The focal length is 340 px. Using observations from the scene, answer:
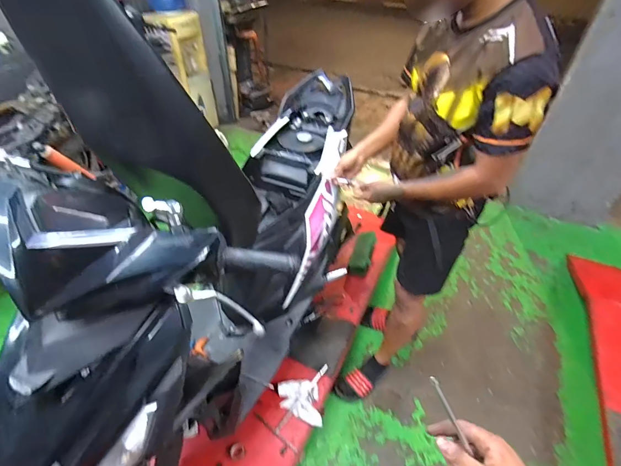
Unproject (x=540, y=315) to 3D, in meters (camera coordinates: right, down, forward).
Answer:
(1.181, 0.424, 1.750)

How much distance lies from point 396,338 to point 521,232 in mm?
1321

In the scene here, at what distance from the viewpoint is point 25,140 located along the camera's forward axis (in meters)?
1.563

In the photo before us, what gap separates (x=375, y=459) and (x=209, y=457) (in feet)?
1.992

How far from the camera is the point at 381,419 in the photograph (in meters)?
1.380

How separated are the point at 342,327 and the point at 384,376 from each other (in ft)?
0.981

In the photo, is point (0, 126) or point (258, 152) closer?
point (258, 152)

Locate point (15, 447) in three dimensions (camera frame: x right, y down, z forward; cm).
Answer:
(-46.0, 33.4, 53.1)

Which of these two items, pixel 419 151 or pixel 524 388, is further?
pixel 524 388

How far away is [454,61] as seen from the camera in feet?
2.681

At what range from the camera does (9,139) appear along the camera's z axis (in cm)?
158.7

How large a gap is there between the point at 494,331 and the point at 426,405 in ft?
1.812

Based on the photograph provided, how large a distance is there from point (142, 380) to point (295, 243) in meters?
0.632

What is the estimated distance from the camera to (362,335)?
1.625m

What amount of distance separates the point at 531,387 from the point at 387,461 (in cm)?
72.2

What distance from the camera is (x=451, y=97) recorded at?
0.818 m

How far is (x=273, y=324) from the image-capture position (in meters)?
1.195

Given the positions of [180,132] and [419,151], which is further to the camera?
[419,151]

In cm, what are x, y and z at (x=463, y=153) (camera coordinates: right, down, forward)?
(39.9, -20.7, 88.9)

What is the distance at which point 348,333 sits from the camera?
4.766 ft

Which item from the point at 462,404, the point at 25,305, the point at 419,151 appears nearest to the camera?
the point at 25,305

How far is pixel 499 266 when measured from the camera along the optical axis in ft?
6.507

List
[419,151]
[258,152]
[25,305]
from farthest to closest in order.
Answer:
[258,152], [419,151], [25,305]
